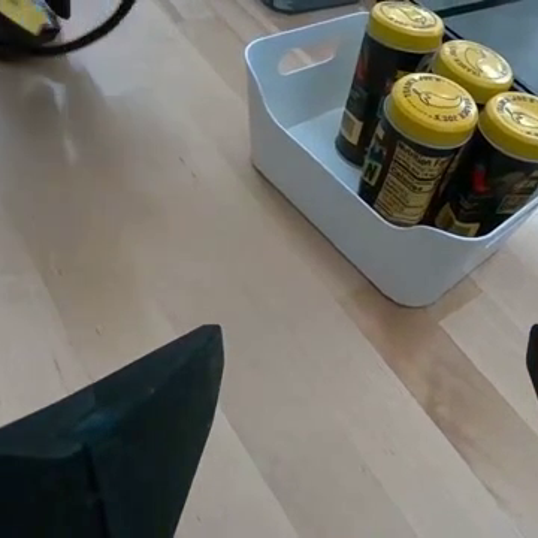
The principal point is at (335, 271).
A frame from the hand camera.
Where would the yellow-lidded round spice jar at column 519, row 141 be in the camera's coordinate system (x right, y down, z forward)? Give x, y, z in m. (0.097, -0.067, 0.254)
What move, in m along the camera axes (x right, y down, z forward), would bring the gripper's fingertips exactly to the lid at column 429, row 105? (0.039, -0.103, 0.142)
